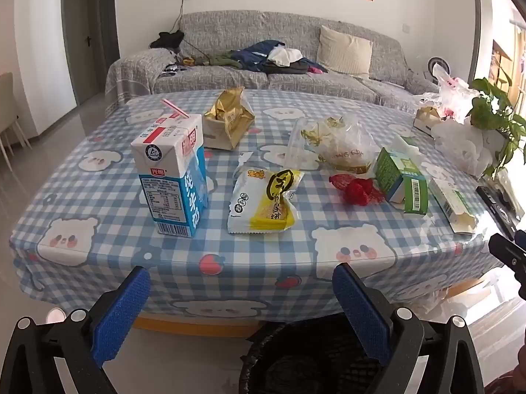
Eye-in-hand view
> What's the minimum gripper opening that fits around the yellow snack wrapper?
6.9 cm.
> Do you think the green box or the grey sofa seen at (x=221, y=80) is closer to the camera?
The green box.
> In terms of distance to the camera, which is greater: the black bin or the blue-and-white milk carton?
The black bin.
